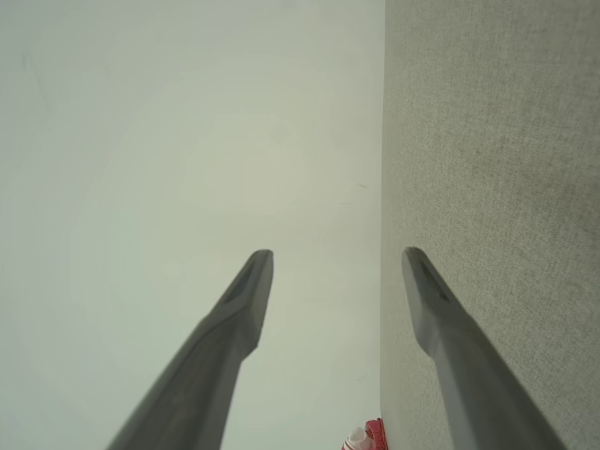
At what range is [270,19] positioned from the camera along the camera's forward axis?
0.525 metres

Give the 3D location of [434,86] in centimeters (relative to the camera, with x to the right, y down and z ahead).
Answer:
(10.1, -10.4, 23.5)

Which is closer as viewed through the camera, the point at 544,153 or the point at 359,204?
the point at 544,153

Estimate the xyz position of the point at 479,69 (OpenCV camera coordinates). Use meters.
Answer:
(0.101, -0.088, 0.173)

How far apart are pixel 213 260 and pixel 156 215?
0.141 metres

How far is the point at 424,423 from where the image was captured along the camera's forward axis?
13.00 inches

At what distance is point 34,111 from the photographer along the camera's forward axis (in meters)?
0.608

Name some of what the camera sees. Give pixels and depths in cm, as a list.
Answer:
- garment [364, 445]: 61.8 cm

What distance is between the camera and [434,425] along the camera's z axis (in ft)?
0.966

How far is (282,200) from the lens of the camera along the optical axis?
25.89 inches

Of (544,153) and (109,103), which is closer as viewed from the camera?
(544,153)

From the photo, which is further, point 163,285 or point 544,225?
point 163,285

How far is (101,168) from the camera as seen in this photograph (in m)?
0.646

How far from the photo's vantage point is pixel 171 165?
63.8 centimetres

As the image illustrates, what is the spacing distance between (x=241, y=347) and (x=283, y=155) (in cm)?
55.7

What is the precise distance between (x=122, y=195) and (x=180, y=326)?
13.27 inches

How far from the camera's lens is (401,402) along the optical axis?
431 millimetres

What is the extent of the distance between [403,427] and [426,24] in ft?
1.602
